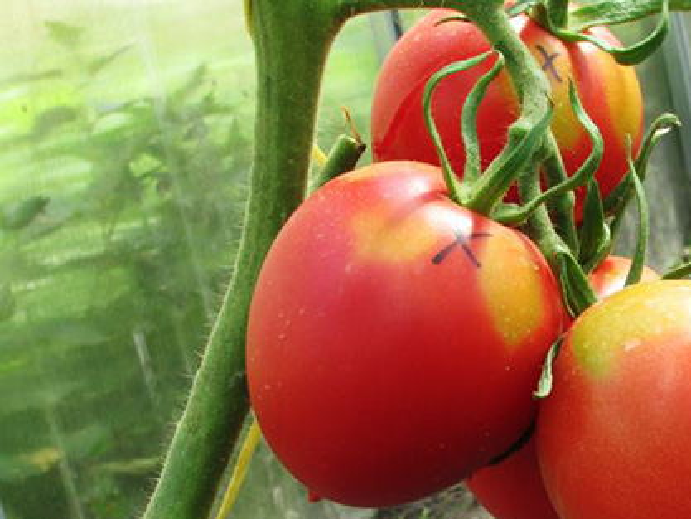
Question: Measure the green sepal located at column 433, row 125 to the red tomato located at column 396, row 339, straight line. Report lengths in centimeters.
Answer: Best guess: 5.7 centimeters.

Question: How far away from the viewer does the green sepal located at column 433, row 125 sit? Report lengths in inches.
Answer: Depth: 17.7 inches.

